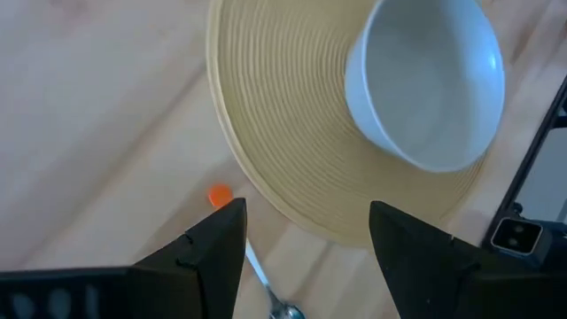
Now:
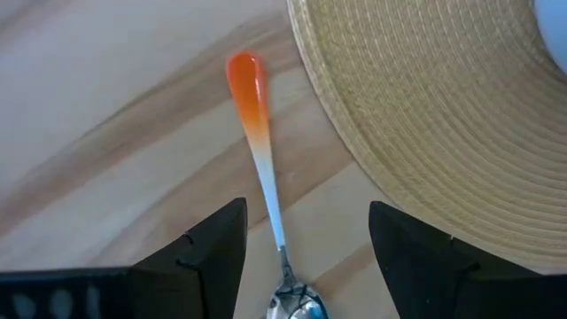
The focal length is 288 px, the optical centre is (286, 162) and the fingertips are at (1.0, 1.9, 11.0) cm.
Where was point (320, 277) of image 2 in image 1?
[293, 294]
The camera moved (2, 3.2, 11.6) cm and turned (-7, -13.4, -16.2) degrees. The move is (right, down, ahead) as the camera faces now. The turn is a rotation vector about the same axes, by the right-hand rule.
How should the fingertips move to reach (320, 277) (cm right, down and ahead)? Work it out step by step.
Same point in image 1: (293, 294)
Lens distortion: small
Without the rotation = (293, 294) rotated by (7, 13.4, 16.2) degrees = (327, 262)
Disparity in y = 262 - 277 = -15 px
Pixels from centre = 262 - 162 = 100 px
Depth = (focal length * move down - pixels from centre * move ahead) / disparity = (288 * 3.2 - 100 * 11.6) / (-15) = (921.6 - 1160) / (-15) = -238.4 / (-15) = 15.9 cm
Right of the camera = (x - centre x) * depth / focal length = (320 - 286) * 15.9 / 288 = 1.9 cm
Down from the camera = (y - centre y) * depth / focal length = (277 - 162) * 15.9 / 288 = 6.3 cm
From the fingertips = (right, down, depth) - fingertips = (1.9, 6.3, 15.9) - (1.0, 1.9, 11.0) = (0.9, 4.4, 4.9) cm
Between the fingers? no
